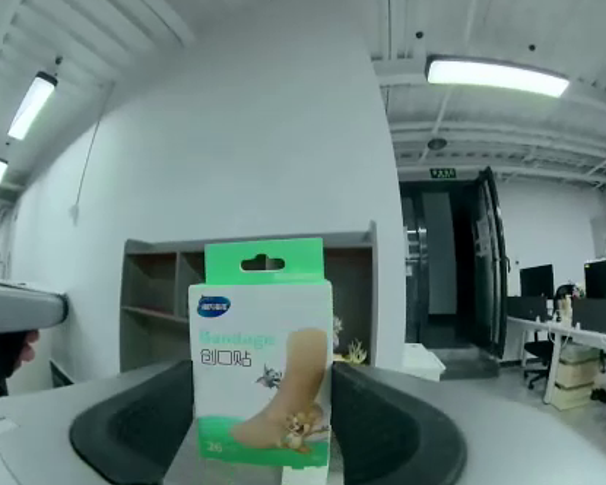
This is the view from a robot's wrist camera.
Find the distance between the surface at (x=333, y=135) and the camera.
679 millimetres
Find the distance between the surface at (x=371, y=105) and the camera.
671 millimetres
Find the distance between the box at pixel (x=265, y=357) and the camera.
90 millimetres
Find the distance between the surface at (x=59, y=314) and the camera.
846 millimetres
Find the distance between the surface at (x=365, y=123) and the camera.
665 millimetres
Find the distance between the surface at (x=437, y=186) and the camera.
3100 millimetres
